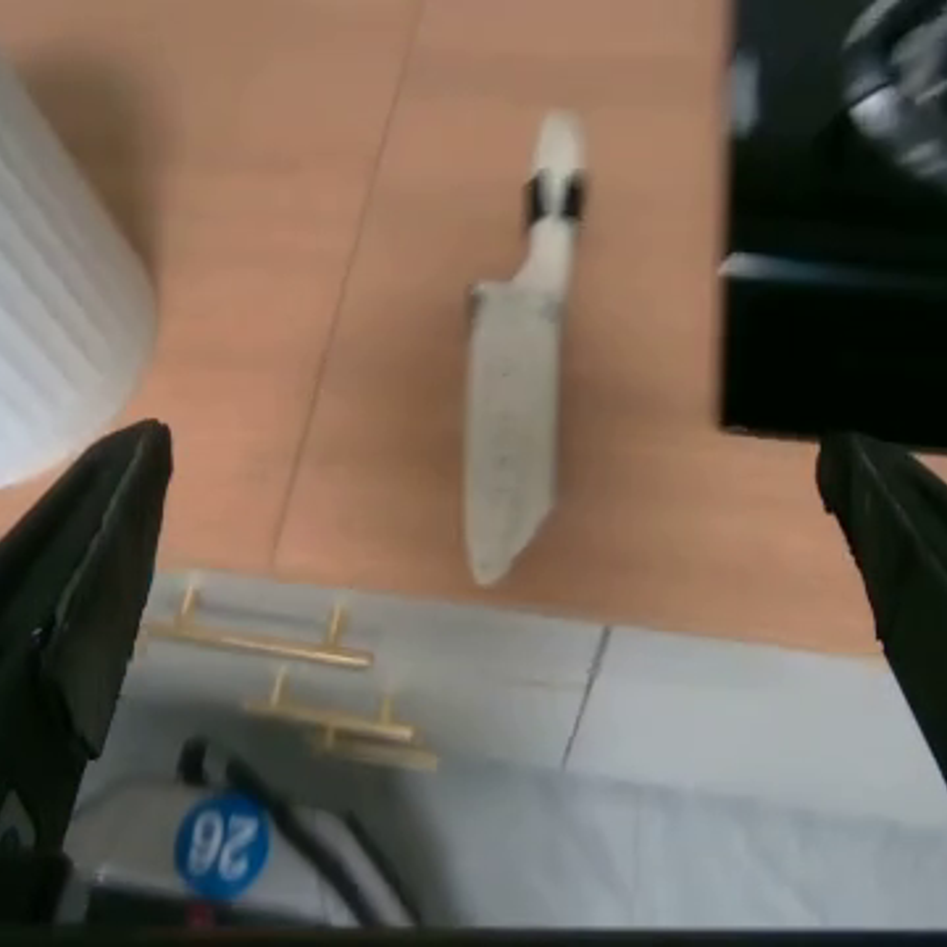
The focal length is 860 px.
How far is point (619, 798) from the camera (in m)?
1.071
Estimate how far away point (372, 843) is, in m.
1.107
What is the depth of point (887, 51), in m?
0.499
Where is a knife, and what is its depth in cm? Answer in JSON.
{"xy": [516, 419], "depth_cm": 41.9}
